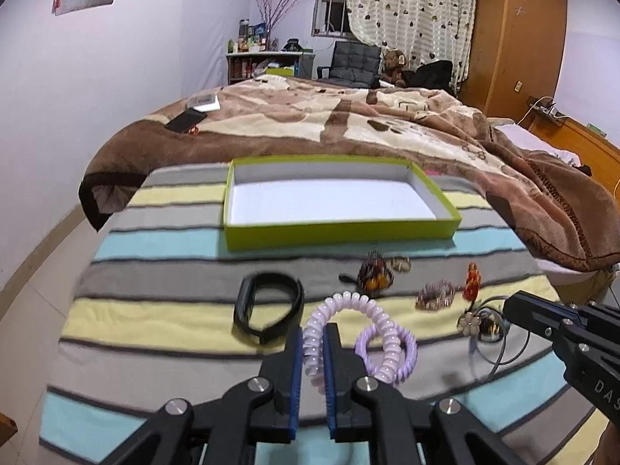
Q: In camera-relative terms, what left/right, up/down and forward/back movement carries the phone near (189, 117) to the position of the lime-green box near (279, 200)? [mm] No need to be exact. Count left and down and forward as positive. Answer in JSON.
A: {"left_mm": -350, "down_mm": 387, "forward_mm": -376}
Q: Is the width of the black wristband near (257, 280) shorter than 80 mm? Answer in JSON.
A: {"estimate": true}
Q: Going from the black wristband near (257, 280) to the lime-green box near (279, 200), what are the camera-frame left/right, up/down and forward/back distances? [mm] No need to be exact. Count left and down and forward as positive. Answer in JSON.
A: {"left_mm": -6, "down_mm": -94, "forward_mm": 102}
